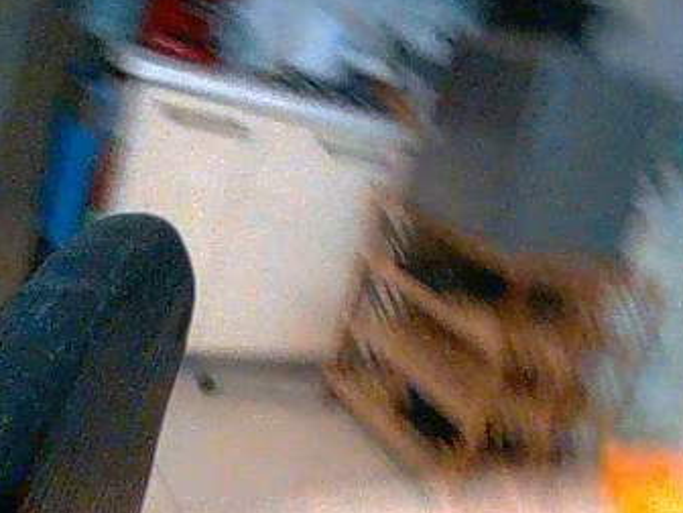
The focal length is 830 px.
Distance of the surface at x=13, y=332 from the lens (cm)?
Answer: The depth is 7.3 cm.
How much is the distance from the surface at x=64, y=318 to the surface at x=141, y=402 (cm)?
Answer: ~1.3 cm
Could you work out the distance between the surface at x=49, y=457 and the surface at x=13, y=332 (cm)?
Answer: It's about 1.3 cm.
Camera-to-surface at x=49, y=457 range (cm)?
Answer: Looks like 6.6 cm.
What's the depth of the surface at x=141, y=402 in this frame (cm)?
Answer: Depth: 8.3 cm.
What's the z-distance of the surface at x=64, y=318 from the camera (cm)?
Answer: I'd estimate 7.5 cm.
